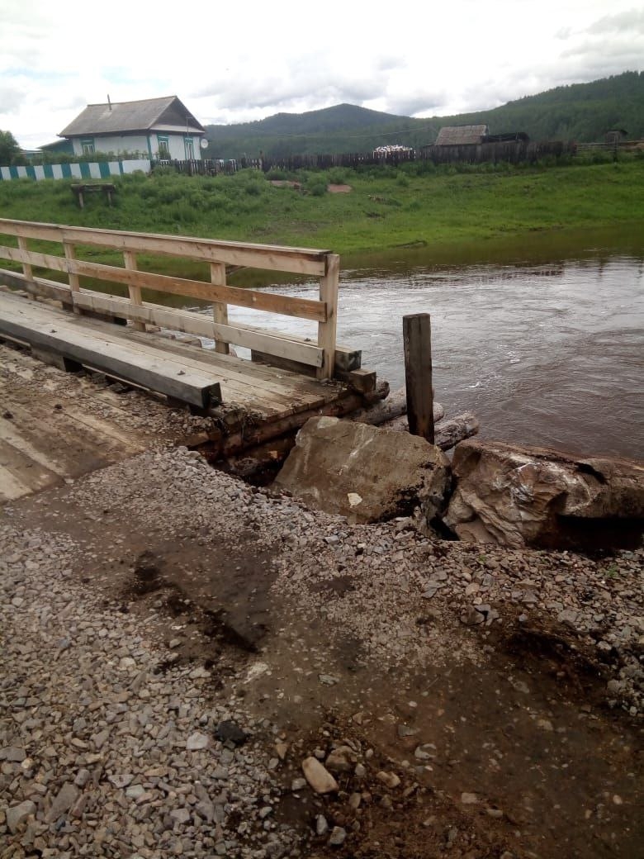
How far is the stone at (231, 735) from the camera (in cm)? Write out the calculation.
Opposite edges: (216, 726), (246, 741)
Actual size ≈ 15.7 cm
Size in the image = √((246 - 216)² + (741 - 726)²) = 34 px
Focal length ≈ 640 px
Distance = focal length · actual size / size in the image = 640 · 15.7 / 34 = 295.5 cm
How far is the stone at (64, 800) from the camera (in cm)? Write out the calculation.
Opposite edges: (74, 784), (49, 822)
Actual size ≈ 18.8 cm
Size in the image = √((74 - 49)² + (822 - 784)²) = 45 px
Distance = focal length · actual size / size in the image = 640 · 18.8 / 45 = 267.4 cm
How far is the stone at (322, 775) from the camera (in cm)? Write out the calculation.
Opposite edges: (305, 758), (333, 792)
Actual size ≈ 19.0 cm
Size in the image = √((333 - 305)² + (792 - 758)²) = 44 px
Distance = focal length · actual size / size in the image = 640 · 19.0 / 44 = 276.4 cm
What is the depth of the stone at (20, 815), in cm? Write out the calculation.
Opposite edges: (7, 827), (34, 802)
Actual size ≈ 14.7 cm
Size in the image = √((34 - 7)² + (827 - 802)²) = 37 px
Distance = focal length · actual size / size in the image = 640 · 14.7 / 37 = 254.3 cm
